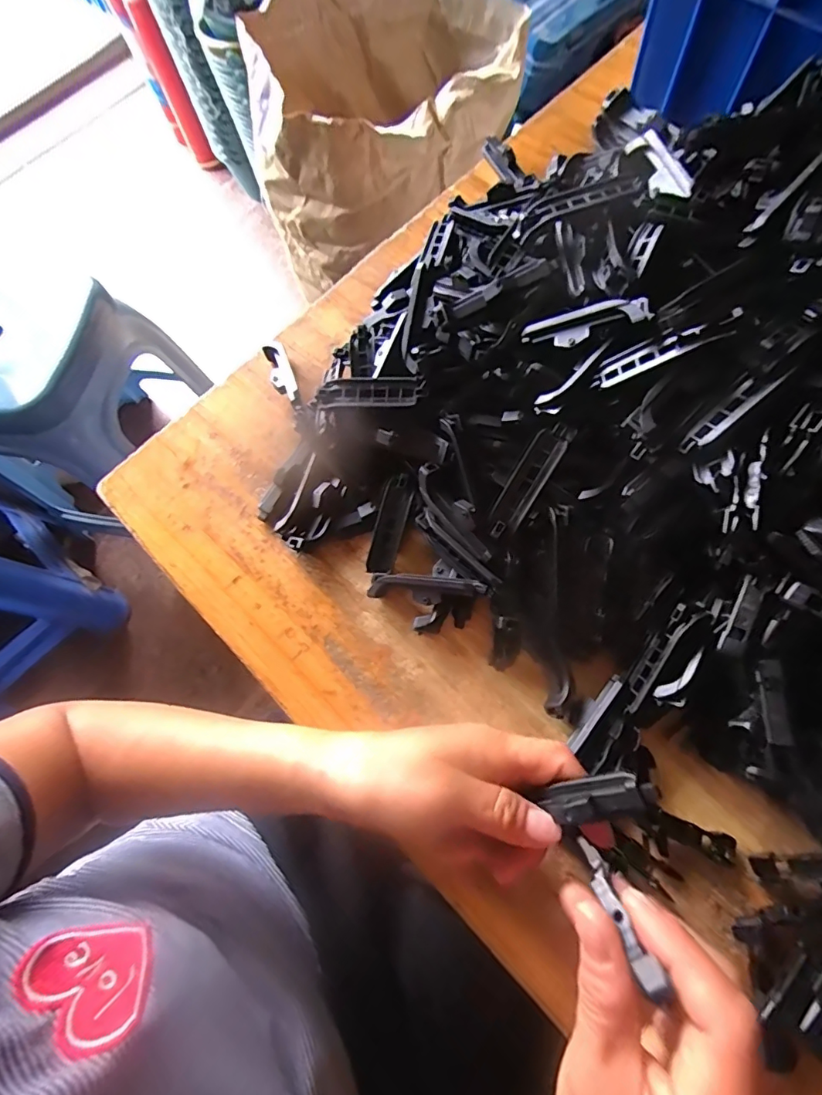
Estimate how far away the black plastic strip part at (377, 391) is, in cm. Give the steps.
Edges: (315, 394), (426, 393)
Real size ≈ 7.0 cm
Size in pixels = sqrt((426 - 315)^2 + (394 - 393)^2) = 111 px
Focal length ≈ 500 px
Depth = focal length * real size / size in pixels = 500 * 7.0 / 111 = 31.5 cm
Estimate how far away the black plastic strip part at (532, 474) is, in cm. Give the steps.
Edges: (561, 423), (492, 539)
Real size ≈ 7.7 cm
Size in pixels = sqrt((561 - 492)^2 + (539 - 423)^2) = 135 px
Depth = focal length * real size / size in pixels = 500 * 7.7 / 135 = 28.5 cm
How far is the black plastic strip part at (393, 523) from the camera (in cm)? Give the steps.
Edges: (405, 472), (373, 575)
Real size ≈ 7.0 cm
Size in pixels = sqrt((405 - 373)^2 + (575 - 472)^2) = 108 px
Depth = focal length * real size / size in pixels = 500 * 7.0 / 108 = 32.4 cm
